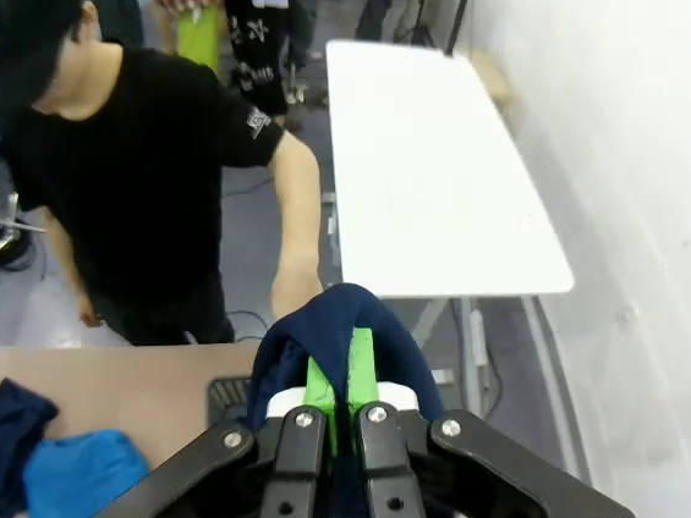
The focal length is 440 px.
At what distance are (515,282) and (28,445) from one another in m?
1.119

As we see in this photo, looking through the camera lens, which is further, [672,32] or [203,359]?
[672,32]

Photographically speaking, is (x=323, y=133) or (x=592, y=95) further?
(x=323, y=133)

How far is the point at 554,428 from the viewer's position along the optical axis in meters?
1.675

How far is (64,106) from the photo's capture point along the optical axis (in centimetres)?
53.9

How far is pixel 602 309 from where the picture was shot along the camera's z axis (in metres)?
1.520

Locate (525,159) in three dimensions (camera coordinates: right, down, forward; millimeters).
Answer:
(908, -507, 2103)

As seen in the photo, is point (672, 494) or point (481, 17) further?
point (481, 17)

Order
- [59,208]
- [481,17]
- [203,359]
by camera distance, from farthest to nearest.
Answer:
[481,17], [203,359], [59,208]

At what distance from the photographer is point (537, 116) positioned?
1952mm

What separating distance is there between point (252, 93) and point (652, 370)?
7.720 ft

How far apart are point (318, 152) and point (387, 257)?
5.262 ft

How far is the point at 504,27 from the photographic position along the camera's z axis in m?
2.178

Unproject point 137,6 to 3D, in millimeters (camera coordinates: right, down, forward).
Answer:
(-943, -1142, 1640)

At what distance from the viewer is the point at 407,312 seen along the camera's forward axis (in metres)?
1.956

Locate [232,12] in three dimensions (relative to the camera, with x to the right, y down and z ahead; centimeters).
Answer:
(-57.7, -125.6, 199.1)

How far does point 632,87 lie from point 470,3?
5.685ft

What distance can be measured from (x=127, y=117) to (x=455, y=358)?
161.1 cm

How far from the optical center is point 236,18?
2.014 metres

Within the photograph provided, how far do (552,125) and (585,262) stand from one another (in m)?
0.657

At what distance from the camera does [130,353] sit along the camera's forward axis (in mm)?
819

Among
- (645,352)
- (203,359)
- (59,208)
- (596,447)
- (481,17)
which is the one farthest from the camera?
(481,17)

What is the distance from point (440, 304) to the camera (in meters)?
1.235
